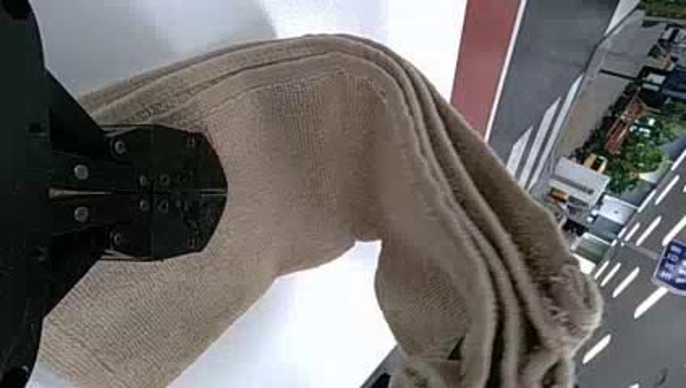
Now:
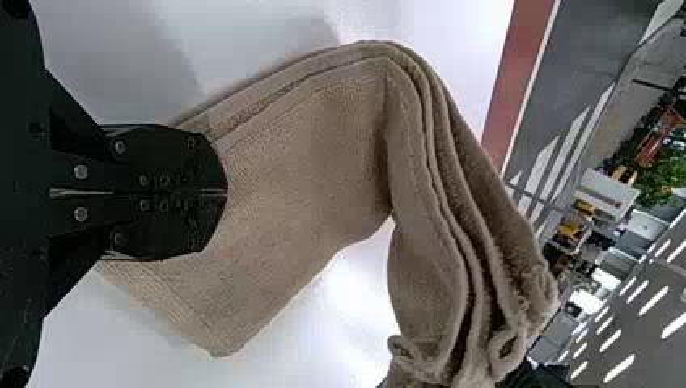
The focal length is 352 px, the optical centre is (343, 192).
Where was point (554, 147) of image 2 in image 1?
[528, 138]
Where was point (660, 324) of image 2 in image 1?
[633, 304]
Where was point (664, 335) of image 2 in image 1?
[636, 315]
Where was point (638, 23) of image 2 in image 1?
[602, 15]
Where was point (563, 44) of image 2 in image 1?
[533, 35]
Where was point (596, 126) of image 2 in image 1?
[567, 116]
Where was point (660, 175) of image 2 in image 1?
[628, 161]
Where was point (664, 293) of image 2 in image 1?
[635, 275]
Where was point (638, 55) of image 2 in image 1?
[604, 46]
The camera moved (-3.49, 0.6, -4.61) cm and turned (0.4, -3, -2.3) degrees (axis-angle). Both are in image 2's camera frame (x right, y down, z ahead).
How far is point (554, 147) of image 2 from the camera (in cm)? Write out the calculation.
In image 1: (528, 138)
Lens distortion: small
With the camera's turn undone = (528, 138) rotated by (-0.4, 3, 2.3) degrees = (554, 147)
Parallax in x = 554 - 554 = 0 px, too small to triangulate
Depth ≈ 457.9 cm
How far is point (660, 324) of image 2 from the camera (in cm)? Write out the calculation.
In image 1: (633, 304)
Lens distortion: small
With the camera's turn undone = (633, 304) rotated by (-0.4, 3, 2.3) degrees = (661, 324)
Parallax in x = 661 - 660 = 1 px, too small to triangulate
Depth ≈ 659.6 cm
